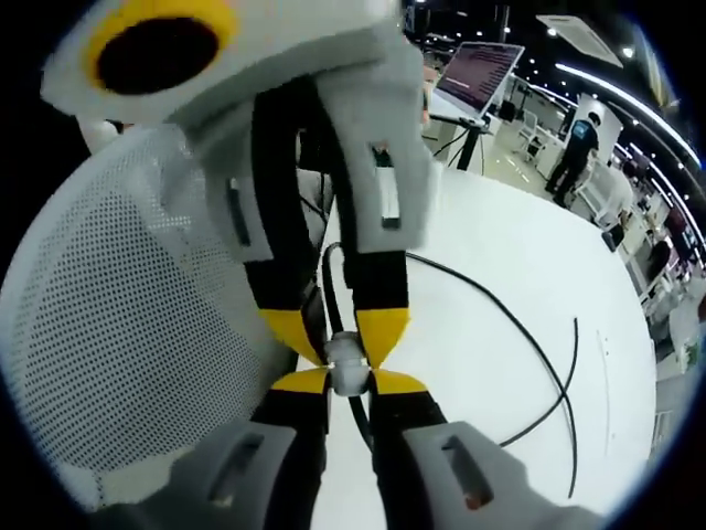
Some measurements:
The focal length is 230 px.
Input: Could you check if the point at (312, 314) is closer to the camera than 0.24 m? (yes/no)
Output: yes
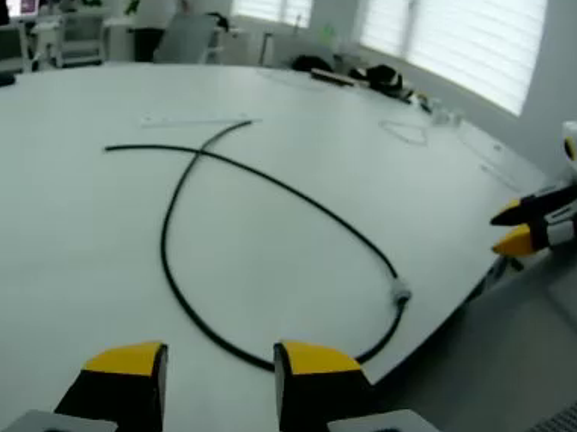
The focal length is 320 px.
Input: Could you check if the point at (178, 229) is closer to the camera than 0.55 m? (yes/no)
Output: yes
